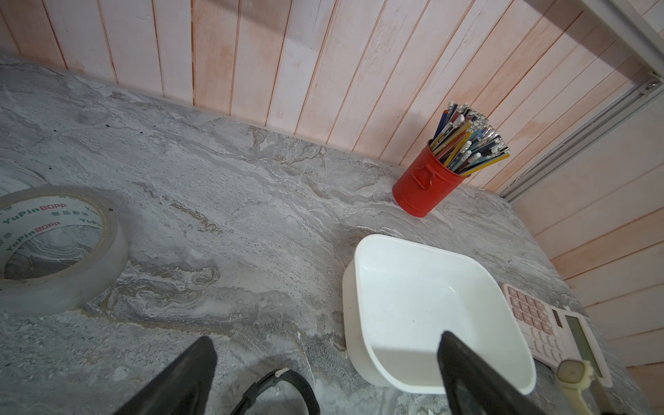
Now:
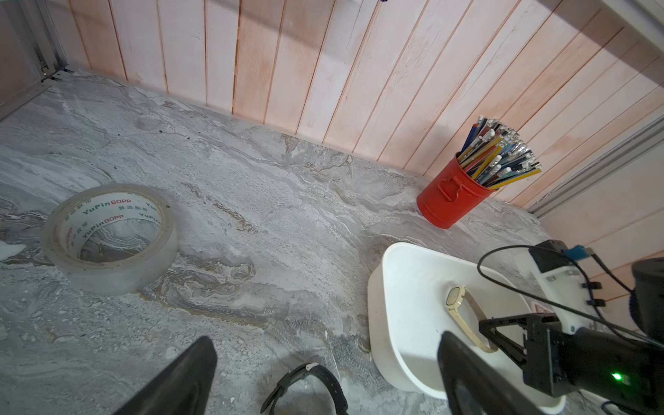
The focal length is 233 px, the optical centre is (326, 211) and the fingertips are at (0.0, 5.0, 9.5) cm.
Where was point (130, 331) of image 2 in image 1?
[69, 354]
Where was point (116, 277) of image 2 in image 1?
[46, 294]
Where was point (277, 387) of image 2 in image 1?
[243, 399]
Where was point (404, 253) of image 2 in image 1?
[378, 245]
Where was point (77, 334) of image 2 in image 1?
[1, 364]
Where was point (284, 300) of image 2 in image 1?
[253, 303]
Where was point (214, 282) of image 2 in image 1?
[172, 290]
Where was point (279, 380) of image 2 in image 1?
[245, 391]
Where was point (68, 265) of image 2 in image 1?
out of view
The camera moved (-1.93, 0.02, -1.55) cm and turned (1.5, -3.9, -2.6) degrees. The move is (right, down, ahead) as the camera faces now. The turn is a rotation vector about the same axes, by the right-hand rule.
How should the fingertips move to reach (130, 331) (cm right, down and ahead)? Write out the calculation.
Match in image 1: (69, 354)
Lens distortion: small
Without the rotation = (69, 354) rotated by (-1.5, 3.9, 2.6) degrees = (92, 341)
Shift in x = 92 − 130 = -38 px
Pixels from centre = 92 − 326 = -234 px
Depth = (focal length × move right − pixels from centre × move ahead) ÷ shift = (233 × (-1.93) − (-234) × (-1.55)) ÷ (-38) = (-449.69 − 362.7) ÷ (-38) = -812.39 ÷ (-38) = 21.4 cm
Right of the camera ≈ -18.0 cm
Down from the camera ≈ 10.3 cm
From the fingertips = (right, down, depth) − fingertips = (-18.0, 10.3, 21.4) − (0.0, 5.0, 9.5) = (-18.0, 5.3, 11.9) cm
Is that point where the fingertips would close? no
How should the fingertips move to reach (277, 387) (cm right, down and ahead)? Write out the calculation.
Match in image 1: (243, 399)
Lens distortion: small
Without the rotation = (243, 399) rotated by (-1.5, 3.9, 2.6) degrees = (250, 401)
Shift in x = 250 − 277 = -27 px
Pixels from centre = 250 − 326 = -76 px
Depth = (focal length × move right − pixels from centre × move ahead) ÷ shift = (233 × (-1.93) − (-76) × (-1.55)) ÷ (-27) = (-449.69 − 117.8) ÷ (-27) = -567.49 ÷ (-27) = 21.0 cm
Right of the camera ≈ -4.4 cm
Down from the camera ≈ 14.8 cm
From the fingertips = (right, down, depth) − fingertips = (-4.4, 14.8, 21.0) − (0.0, 5.0, 9.5) = (-4.4, 9.8, 11.5) cm
Is that point where the fingertips would close? no
